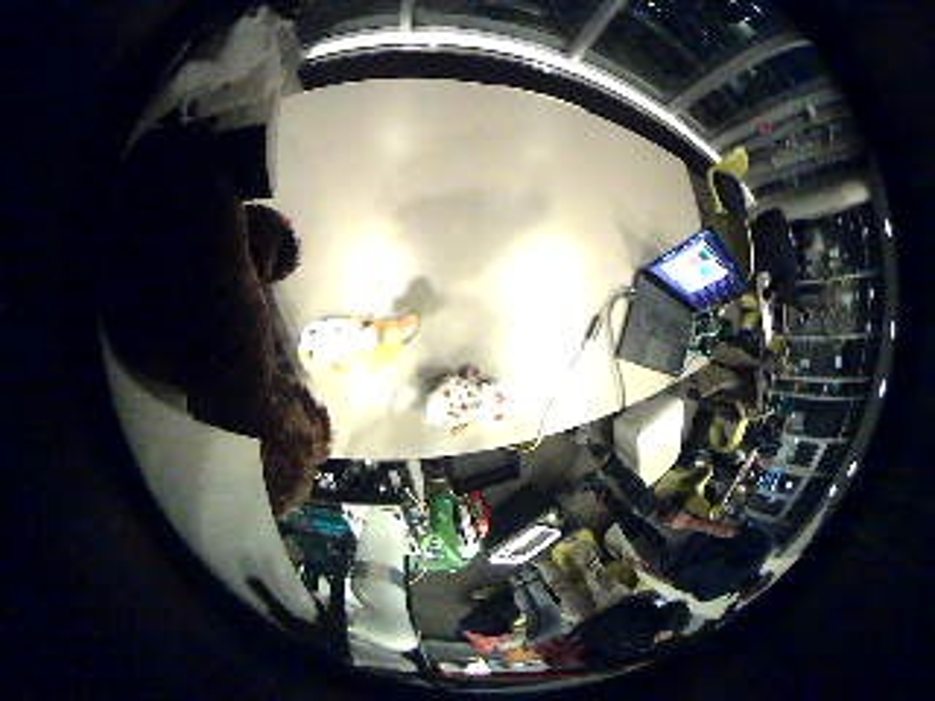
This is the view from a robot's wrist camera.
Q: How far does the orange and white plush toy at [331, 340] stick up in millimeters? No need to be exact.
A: 84 millimetres
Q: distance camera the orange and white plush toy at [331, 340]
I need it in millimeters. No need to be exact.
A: 293 millimetres
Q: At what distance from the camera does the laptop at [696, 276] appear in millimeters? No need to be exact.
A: 485 millimetres
